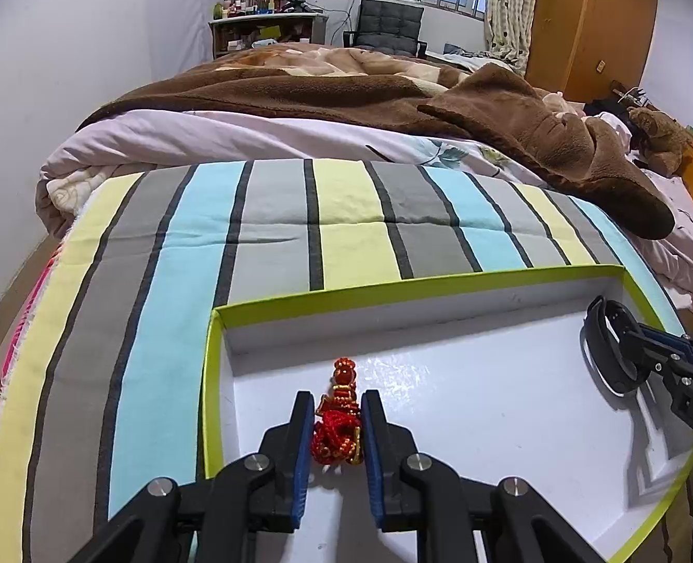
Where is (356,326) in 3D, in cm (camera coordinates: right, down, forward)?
(0.5, 2.0, 14.2)

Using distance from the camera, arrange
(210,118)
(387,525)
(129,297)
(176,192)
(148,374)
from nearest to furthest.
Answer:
(387,525)
(148,374)
(129,297)
(176,192)
(210,118)

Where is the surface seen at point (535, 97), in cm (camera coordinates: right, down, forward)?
(42.3, -42.6, 54.0)

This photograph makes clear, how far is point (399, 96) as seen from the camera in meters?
0.589

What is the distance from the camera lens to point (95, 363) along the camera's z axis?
0.407ft

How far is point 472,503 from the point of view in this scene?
0.057m

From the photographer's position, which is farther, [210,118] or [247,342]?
[210,118]

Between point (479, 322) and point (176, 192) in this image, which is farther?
point (176, 192)

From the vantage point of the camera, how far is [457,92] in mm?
552

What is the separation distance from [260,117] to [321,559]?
477 mm

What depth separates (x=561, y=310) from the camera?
17.9 cm

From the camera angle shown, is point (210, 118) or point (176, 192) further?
point (210, 118)

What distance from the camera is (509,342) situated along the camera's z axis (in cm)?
15.7

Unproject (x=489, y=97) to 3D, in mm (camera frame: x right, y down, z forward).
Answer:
(301, -395, 546)

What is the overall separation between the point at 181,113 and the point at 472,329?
489mm

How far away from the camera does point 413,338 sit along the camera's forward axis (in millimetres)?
153

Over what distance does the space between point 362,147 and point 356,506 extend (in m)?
0.399

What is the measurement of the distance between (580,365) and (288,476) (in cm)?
18.0

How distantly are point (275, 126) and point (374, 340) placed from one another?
36.7cm

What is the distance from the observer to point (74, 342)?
0.423 ft

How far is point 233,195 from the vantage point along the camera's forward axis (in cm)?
22.1

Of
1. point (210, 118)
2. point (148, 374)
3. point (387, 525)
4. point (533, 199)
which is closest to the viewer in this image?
point (387, 525)

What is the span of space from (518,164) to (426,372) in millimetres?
436
